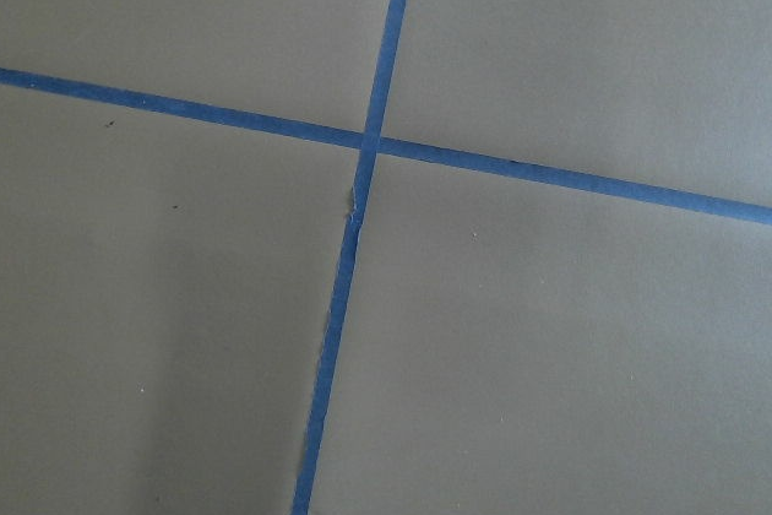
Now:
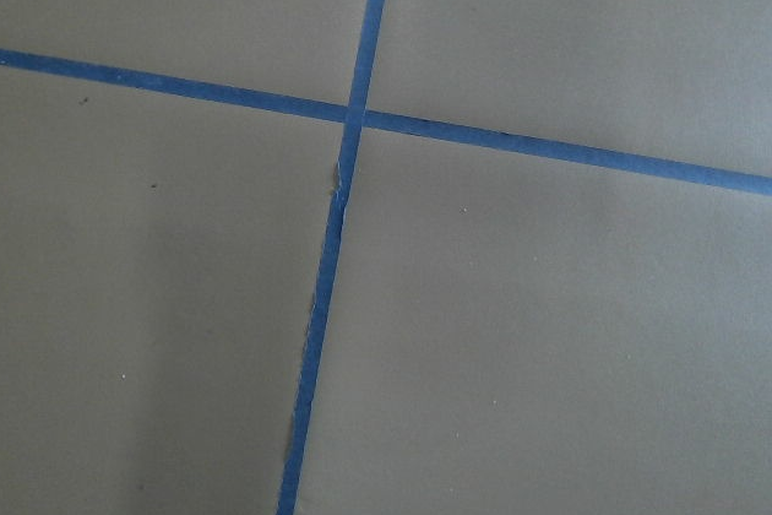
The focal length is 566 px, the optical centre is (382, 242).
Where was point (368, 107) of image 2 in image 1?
[383, 134]
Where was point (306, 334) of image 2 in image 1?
[320, 351]
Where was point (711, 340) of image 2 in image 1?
[710, 362]
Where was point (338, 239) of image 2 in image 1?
[353, 261]
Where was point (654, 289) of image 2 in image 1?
[656, 313]
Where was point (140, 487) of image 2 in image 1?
[156, 499]
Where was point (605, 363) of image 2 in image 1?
[609, 384]
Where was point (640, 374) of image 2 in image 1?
[642, 395]
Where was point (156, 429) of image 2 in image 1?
[172, 443]
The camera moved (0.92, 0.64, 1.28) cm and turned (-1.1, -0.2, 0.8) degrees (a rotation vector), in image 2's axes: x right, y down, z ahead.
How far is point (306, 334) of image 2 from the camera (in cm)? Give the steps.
In image 1: (320, 351)
Lens distortion: small
With the camera's turn undone = (320, 351) rotated by (1.1, 0.2, -0.8) degrees = (324, 341)
Parallax in x = 324 - 306 = 18 px
Pixels from centre = 324 - 382 = -58 px
Depth = (focal length · move right - pixels from centre · move ahead) / parallax = (566 · 0.92 - (-58) · 1.28) / 18 = (520.72 - (-74.24)) / 18 = 594.96 / 18 = 33.1 cm
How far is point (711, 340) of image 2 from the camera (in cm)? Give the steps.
In image 1: (710, 362)
Lens distortion: small
With the camera's turn undone = (710, 362) rotated by (1.1, 0.2, -0.8) degrees = (713, 346)
Parallax in y = 346 - 340 = 6 px, too small to triangulate
Estimated depth ≈ 33.2 cm
